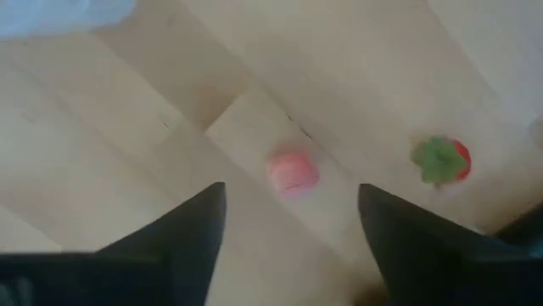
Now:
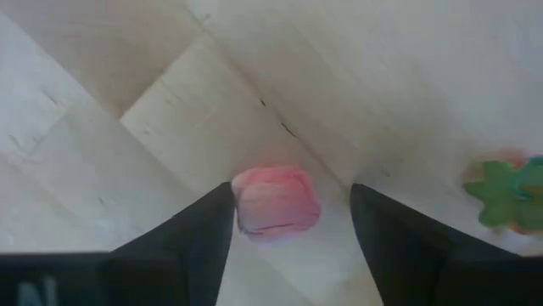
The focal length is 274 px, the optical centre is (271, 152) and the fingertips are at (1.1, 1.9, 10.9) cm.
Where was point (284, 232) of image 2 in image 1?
[298, 189]
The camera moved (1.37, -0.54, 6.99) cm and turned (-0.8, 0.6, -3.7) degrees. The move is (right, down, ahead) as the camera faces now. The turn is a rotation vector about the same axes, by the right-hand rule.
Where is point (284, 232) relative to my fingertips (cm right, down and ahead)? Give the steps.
Same point in image 1: (298, 189)
Lens distortion: small
Corrected for the turn = (298, 189) rotated by (0.8, -0.6, 3.7) degrees = (293, 187)
Parallax in y = 187 - 232 = -45 px
Pixels from centre = 187 - 152 = 35 px
Depth = (focal length · move down - pixels from centre · move ahead) / parallax = (274 · (-0.54) - 35 · 6.99) / (-45) = (-147.96 - 244.65) / (-45) = -392.61 / (-45) = 8.7 cm
Right of the camera = (x - centre x) · depth / focal length = (284 - 271) · 8.7 / 274 = 0.4 cm
Down from the camera = (y - centre y) · depth / focal length = (232 - 152) · 8.7 / 274 = 2.5 cm
From the fingertips = (right, down, depth) - fingertips = (0.4, 2.5, 8.7) - (1.1, 1.9, 10.9) = (-0.7, 0.6, -2.2) cm
If I closed now, would that point be between the fingertips? yes
